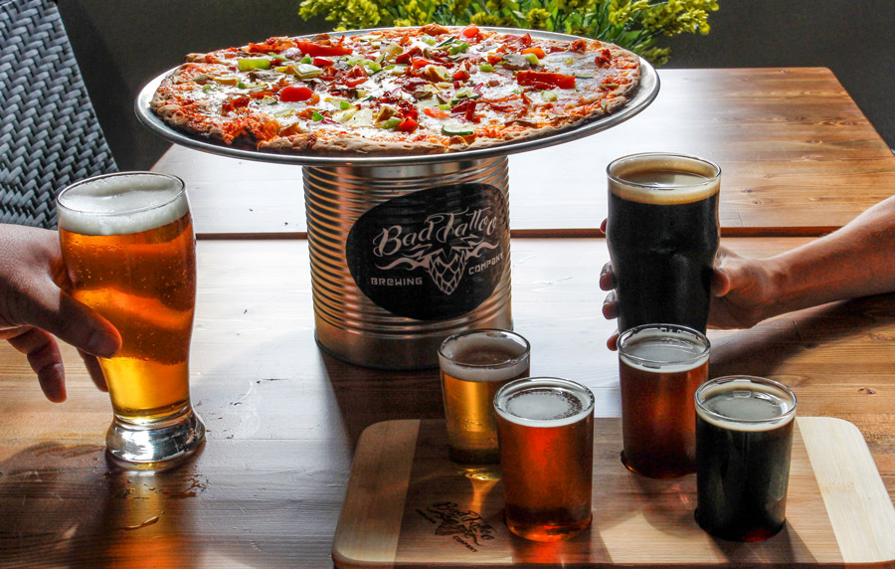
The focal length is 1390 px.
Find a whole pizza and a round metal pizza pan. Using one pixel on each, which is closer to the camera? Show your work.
Whole pizza: pixel (397, 92), depth ~ 117.0 cm
Round metal pizza pan: pixel (365, 159), depth ~ 91.0 cm
Compare the depths: 91.0 < 117.0
Closer: round metal pizza pan
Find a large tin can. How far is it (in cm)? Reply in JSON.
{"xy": [408, 258], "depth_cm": 99.4}
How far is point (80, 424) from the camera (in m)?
1.002
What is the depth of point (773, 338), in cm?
107.3
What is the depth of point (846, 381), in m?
1.010
